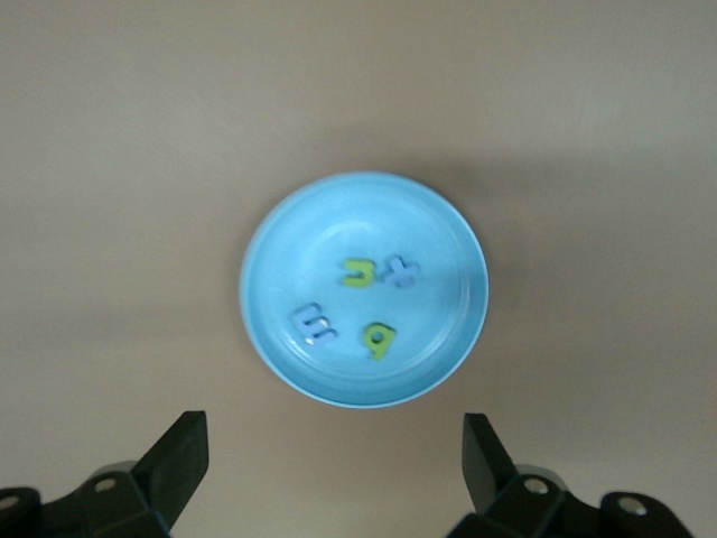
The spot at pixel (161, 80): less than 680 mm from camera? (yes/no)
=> yes
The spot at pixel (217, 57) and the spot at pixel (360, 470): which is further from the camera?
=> the spot at pixel (360, 470)
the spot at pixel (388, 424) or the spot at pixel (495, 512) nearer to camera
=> the spot at pixel (495, 512)
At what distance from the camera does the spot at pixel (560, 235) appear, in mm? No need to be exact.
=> roughly 373 mm
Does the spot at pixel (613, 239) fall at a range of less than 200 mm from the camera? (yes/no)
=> no
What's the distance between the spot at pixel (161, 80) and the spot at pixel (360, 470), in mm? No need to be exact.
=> roughly 387 mm
